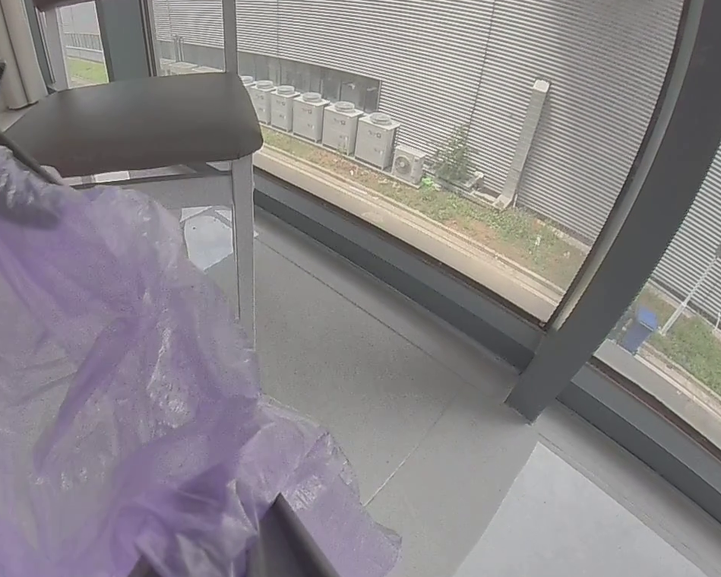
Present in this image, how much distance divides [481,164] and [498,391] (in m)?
0.411

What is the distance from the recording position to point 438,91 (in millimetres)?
708

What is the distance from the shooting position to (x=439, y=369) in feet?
2.515

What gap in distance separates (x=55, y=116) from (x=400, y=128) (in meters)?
0.639

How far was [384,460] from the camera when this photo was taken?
619 millimetres

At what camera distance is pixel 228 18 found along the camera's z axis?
59.5 cm

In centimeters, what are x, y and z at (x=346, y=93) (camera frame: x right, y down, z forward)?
(-1.3, -42.0, 82.0)

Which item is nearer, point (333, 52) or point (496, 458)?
point (496, 458)

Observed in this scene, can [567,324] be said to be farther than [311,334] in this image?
No

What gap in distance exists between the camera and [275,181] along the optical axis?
41.77 inches

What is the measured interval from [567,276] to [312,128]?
25.21 inches

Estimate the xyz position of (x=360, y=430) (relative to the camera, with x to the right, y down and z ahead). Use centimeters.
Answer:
(0.7, 23.3, 64.9)

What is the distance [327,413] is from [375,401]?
8.9 cm

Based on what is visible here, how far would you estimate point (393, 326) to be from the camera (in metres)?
0.825

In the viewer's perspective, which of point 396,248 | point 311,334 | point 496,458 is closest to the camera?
point 496,458

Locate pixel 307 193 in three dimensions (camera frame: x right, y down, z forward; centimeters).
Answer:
(-13.4, -25.1, 102.9)

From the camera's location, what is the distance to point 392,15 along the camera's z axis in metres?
0.670

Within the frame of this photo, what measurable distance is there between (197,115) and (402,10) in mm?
478

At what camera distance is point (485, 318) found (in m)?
0.793

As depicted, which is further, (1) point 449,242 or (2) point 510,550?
(1) point 449,242

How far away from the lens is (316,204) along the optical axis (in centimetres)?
99.6

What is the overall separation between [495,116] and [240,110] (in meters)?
0.452

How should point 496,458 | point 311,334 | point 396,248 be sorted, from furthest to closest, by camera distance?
point 396,248 → point 311,334 → point 496,458
